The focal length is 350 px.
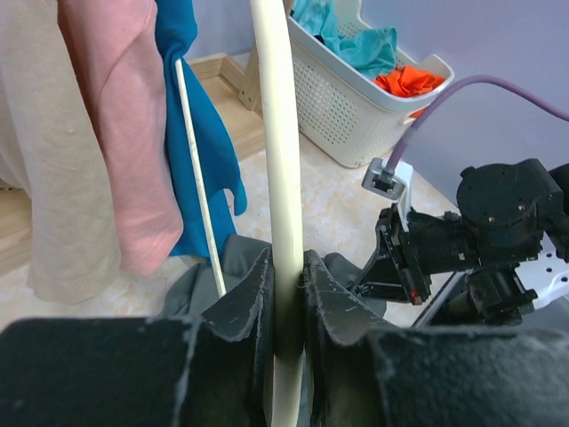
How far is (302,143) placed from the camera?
2.437 feet

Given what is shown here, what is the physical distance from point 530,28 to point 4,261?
0.883 metres

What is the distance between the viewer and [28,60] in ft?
0.528

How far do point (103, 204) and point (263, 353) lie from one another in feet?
0.649

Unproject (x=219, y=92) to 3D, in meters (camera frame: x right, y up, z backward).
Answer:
(-0.152, 0.262, -0.750)

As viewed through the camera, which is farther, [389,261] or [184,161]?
[389,261]

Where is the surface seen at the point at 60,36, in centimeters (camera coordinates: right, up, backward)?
(-11.1, 8.6, -16.7)

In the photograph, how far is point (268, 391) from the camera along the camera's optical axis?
0.096m

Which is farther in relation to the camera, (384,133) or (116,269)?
(384,133)

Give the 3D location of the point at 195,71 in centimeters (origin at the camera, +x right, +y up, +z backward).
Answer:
(-19.7, 29.9, -72.6)

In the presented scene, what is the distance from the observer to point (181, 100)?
0.240m

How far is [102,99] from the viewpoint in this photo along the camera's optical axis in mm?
202

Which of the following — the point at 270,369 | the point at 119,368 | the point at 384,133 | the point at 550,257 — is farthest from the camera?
the point at 384,133

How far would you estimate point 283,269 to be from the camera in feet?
0.396

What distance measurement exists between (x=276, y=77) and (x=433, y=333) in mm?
96

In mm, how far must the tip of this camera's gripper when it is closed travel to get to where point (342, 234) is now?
495

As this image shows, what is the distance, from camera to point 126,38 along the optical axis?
0.187 m

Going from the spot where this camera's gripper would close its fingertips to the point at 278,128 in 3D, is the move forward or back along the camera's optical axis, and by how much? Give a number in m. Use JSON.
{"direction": "back", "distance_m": 0.036}

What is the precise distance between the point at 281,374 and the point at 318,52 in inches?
23.69

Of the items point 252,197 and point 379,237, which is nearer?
point 379,237

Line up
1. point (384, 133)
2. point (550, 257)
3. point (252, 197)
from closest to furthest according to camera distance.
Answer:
point (550, 257)
point (252, 197)
point (384, 133)

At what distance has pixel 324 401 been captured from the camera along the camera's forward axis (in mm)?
67

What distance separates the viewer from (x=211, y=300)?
17.98 inches

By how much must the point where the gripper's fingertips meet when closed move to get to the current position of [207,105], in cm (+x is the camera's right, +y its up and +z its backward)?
(-6.0, 9.8, -10.2)

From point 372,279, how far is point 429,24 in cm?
59.5

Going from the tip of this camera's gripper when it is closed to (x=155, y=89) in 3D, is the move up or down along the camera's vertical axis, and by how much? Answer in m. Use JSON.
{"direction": "up", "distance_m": 0.099}

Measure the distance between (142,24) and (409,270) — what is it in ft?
1.043
